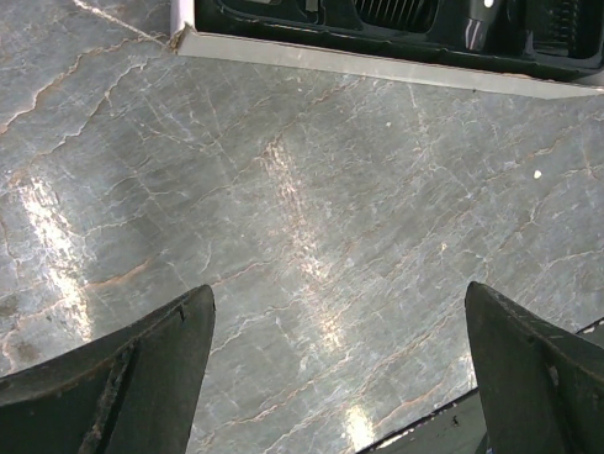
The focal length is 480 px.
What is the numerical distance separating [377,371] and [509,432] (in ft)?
0.784

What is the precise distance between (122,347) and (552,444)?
0.083 meters

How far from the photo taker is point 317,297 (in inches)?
12.31

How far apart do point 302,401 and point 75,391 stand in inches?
10.40

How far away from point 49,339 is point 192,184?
0.364ft

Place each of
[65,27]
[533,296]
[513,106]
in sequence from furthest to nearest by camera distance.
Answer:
[533,296]
[513,106]
[65,27]

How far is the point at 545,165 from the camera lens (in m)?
0.359

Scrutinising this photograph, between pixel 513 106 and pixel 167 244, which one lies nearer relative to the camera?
pixel 167 244

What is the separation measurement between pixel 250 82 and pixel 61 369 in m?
0.218

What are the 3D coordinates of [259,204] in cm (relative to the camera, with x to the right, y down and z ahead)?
(-2.5, -1.4, 29.0)

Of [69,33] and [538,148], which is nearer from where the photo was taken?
[69,33]

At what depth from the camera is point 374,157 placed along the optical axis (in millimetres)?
310

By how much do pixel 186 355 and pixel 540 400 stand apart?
0.271 ft

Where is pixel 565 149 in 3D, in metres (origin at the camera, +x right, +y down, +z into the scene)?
(0.207, -0.061, 0.363)

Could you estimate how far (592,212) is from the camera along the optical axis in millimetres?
384

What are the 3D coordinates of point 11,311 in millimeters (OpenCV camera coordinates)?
(-147, 43, 257)

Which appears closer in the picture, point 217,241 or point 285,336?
point 217,241

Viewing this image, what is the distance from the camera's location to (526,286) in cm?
37.2

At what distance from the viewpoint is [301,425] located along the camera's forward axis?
324 mm

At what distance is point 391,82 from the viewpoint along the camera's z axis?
0.305 metres

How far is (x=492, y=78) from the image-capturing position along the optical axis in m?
0.285

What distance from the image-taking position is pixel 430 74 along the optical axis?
0.299 metres

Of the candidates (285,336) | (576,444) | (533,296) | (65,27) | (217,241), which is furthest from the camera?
(533,296)
